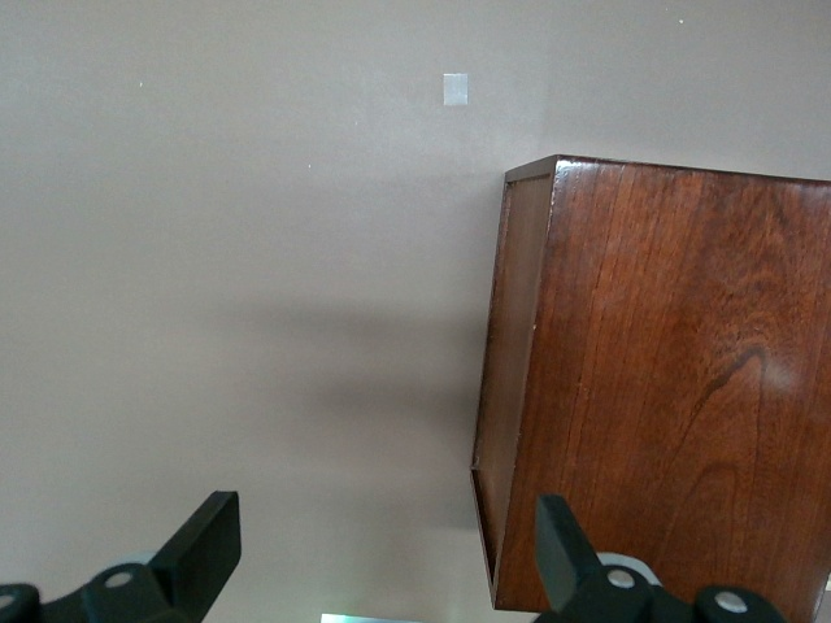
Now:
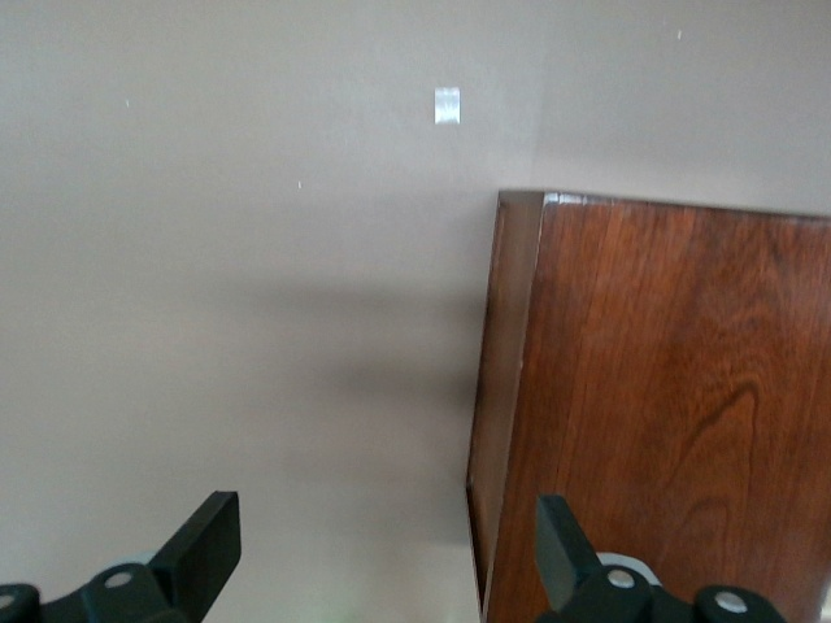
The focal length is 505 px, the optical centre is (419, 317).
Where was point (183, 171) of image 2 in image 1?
[195, 152]
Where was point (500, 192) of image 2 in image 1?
[507, 173]
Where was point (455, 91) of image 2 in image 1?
[463, 75]
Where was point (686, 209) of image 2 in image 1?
[694, 172]
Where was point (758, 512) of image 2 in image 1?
[766, 476]
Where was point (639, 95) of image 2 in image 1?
[642, 79]
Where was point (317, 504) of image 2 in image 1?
[323, 487]
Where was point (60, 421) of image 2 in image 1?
[67, 403]
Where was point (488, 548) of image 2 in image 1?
[499, 516]
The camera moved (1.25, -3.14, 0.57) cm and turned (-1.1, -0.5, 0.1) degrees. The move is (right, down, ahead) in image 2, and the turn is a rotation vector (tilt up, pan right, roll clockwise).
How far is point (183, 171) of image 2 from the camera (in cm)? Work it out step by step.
Same point in image 1: (195, 152)
Lens distortion: small
Corrected for the turn = (195, 152) rotated by (1.1, 0.5, -0.1) degrees = (199, 142)
Disparity in y = 142 - 171 = -29 px
Pixels from centre = 142 - 317 = -175 px
Depth = (focal length · move down - pixels from centre · move ahead) / disparity = (505 · (-3.14) - (-175) · 0.57) / (-29) = (-1585.7 - (-99.75)) / (-29) = -1485.95 / (-29) = 51.2 cm
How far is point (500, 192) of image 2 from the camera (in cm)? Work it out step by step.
Same point in image 1: (507, 173)
Lens distortion: small
Corrected for the turn = (507, 173) rotated by (1.1, 0.5, -0.1) degrees = (512, 162)
Disparity in y = 162 - 192 = -30 px
Pixels from centre = 162 - 317 = -155 px
Depth = (focal length · move down - pixels from centre · move ahead) / disparity = (505 · (-3.14) - (-155) · 0.57) / (-30) = (-1585.7 - (-88.35)) / (-30) = -1497.35 / (-30) = 49.9 cm
